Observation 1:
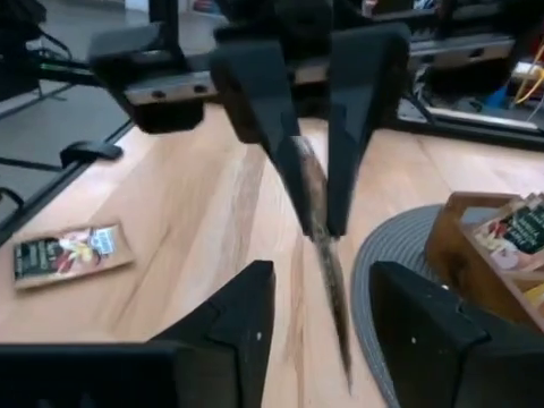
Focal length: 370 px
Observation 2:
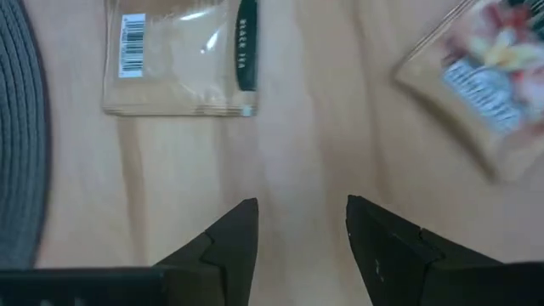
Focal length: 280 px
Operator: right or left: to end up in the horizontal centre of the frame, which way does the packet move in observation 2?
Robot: right
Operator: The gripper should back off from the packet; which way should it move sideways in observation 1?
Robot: right
